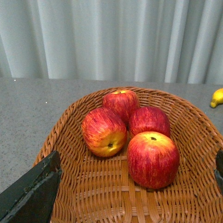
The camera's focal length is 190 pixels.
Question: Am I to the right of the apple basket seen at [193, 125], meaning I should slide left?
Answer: No

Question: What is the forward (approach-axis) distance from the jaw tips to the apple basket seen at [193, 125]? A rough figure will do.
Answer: 7in from the fingertips.

